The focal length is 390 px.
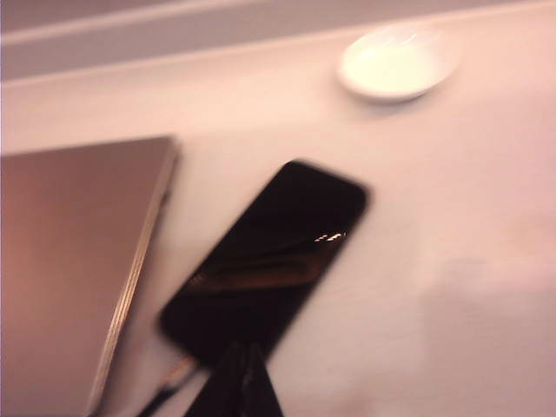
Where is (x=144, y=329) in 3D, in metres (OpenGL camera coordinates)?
(-0.093, -0.083, -0.268)

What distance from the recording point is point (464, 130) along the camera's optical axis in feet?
1.070

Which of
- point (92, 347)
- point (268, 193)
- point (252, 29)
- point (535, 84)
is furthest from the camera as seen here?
point (252, 29)

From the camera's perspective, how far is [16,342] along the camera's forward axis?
0.839ft

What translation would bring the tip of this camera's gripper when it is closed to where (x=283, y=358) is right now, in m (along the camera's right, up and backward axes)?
(0.009, -0.055, -0.146)

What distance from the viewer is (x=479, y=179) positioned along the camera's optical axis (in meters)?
0.296

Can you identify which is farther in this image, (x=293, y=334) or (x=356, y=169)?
(x=356, y=169)

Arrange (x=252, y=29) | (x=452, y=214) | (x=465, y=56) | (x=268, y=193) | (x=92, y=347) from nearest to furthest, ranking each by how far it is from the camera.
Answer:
(x=92, y=347)
(x=452, y=214)
(x=268, y=193)
(x=465, y=56)
(x=252, y=29)

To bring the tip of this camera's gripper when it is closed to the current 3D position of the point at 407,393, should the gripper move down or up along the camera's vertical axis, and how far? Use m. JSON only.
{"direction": "down", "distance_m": 0.066}

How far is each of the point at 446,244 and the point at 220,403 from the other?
228mm

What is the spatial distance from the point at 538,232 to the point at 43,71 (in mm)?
558

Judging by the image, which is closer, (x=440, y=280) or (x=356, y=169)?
(x=440, y=280)

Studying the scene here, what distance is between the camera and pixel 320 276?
0.260m

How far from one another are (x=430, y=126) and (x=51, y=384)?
0.330 metres

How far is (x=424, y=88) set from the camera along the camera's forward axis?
342mm

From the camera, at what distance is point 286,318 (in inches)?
9.68

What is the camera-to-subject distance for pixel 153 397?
0.239m

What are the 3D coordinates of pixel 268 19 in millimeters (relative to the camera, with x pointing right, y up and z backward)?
(-17, 206, -436)

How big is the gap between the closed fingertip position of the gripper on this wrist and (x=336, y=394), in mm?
152

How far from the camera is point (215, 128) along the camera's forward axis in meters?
0.384

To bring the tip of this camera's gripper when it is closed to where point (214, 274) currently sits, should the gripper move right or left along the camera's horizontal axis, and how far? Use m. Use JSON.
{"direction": "left", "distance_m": 0.039}

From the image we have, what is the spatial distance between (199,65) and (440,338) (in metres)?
0.378

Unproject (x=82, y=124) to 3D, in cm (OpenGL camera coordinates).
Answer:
(-21.6, 8.9, -42.6)

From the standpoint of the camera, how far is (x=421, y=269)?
0.261 metres

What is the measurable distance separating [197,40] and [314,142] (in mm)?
215

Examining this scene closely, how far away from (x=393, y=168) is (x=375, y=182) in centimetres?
1.9

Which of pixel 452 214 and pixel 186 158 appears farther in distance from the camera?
pixel 186 158
